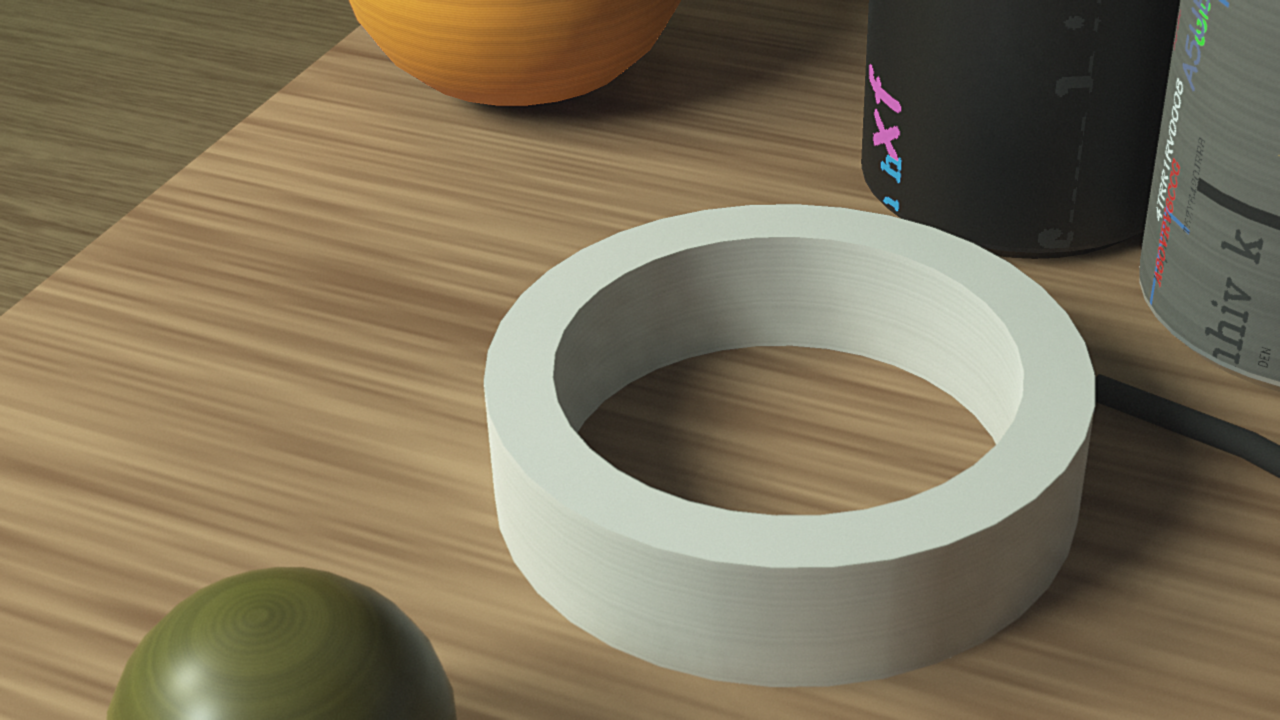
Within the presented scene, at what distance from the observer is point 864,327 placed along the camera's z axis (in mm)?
338

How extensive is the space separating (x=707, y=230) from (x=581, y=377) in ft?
0.12

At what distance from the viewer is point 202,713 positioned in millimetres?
218

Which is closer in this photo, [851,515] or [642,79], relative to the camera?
[851,515]

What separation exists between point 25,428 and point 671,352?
0.384 feet

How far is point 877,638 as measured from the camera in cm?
27.0

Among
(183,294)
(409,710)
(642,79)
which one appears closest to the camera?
(409,710)

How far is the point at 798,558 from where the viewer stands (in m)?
0.26

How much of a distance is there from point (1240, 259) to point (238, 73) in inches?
66.20

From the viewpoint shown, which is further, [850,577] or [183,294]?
[183,294]

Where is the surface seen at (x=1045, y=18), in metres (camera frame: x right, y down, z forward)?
(0.073, -0.061, 0.331)

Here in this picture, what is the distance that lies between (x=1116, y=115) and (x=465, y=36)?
134 mm

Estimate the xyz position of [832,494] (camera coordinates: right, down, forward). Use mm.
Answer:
(32, 23, 310)

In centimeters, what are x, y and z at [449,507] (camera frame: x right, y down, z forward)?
(-3.2, 2.5, 31.0)

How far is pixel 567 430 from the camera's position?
0.29 metres

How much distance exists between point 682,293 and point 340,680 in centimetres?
13.0

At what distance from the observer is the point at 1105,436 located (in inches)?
12.61

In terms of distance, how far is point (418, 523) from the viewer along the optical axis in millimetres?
307

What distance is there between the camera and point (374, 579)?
0.30m

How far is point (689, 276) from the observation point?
13.07 inches

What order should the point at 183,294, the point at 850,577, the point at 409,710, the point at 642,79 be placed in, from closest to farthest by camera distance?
1. the point at 409,710
2. the point at 850,577
3. the point at 183,294
4. the point at 642,79

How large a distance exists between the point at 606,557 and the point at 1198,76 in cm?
13.2
